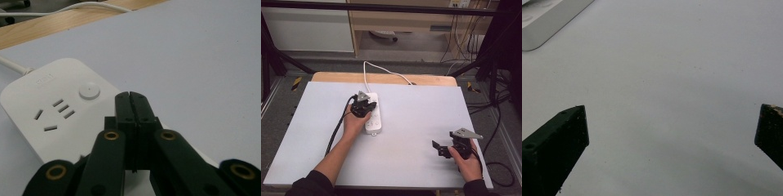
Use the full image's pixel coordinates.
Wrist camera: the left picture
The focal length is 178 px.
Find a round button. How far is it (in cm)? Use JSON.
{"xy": [88, 91], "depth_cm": 12.2}
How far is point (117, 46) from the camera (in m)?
0.217
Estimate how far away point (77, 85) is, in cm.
12.8
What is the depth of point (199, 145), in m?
0.137
